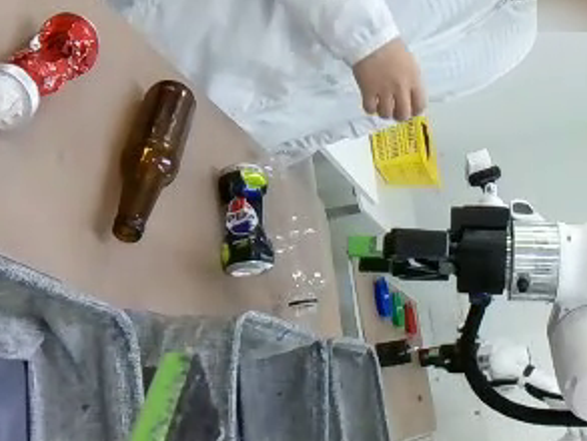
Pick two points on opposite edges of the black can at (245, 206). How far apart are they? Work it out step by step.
Actual span ≈ 13.0 cm
Endpoints: (244, 165), (248, 275)
Span in pixels = √((248 − 244)² + (275 − 165)²) = 110 px
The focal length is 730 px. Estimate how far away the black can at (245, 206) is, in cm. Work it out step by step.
Distance = focal length × actual span / span in pixels = 730 × 13.0 / 110 = 86.3 cm
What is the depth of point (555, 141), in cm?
423.0
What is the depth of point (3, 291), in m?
0.388
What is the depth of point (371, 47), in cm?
84.4
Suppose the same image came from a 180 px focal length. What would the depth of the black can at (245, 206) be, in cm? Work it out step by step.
Distance = focal length × actual span / span in pixels = 180 × 13.0 / 110 = 21.3 cm
